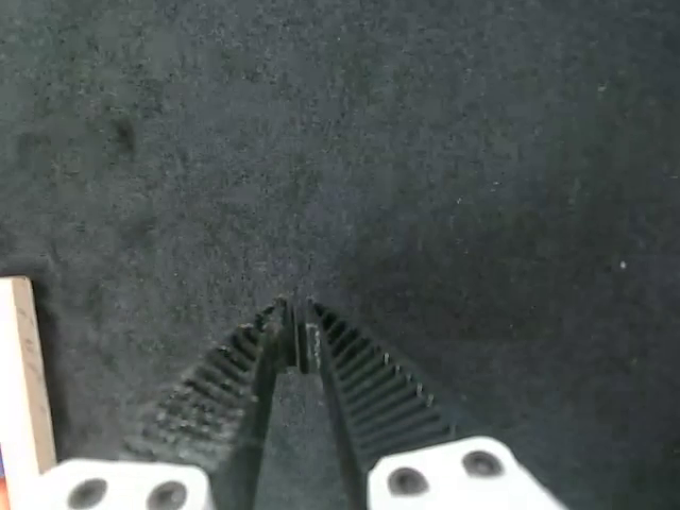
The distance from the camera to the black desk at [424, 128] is 13.6 cm.
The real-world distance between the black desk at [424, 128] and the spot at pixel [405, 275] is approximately 4.2 cm.
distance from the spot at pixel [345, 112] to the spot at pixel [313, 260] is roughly 4.3 cm
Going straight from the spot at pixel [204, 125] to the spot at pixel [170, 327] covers 6.0 cm.
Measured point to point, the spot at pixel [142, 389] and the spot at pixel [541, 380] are 11.5 cm apart.
